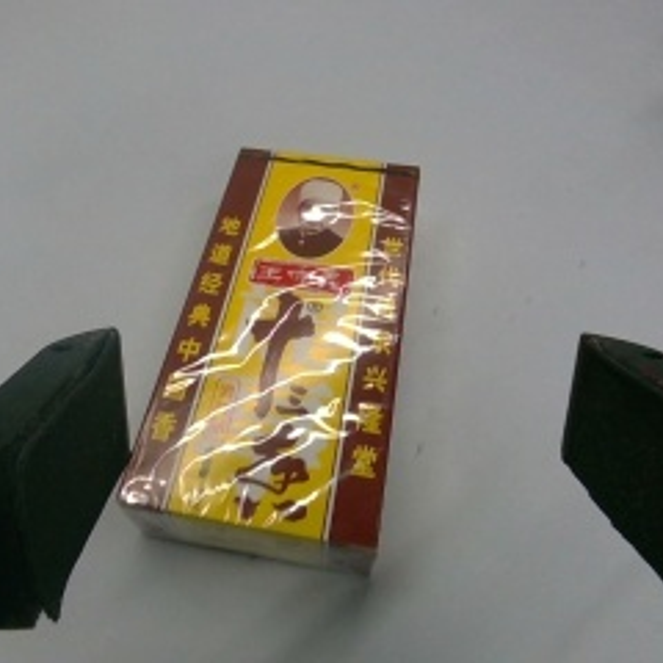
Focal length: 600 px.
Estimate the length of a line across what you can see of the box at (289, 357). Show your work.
Real span ~ 5.6 cm
Edge pixels: (173, 343), (395, 370)
Span in pixels = sqrt((395 - 173)**2 + (370 - 343)**2) = 224 px
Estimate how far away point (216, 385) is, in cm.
14.7
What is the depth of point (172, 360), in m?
0.151
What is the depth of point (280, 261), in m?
0.168
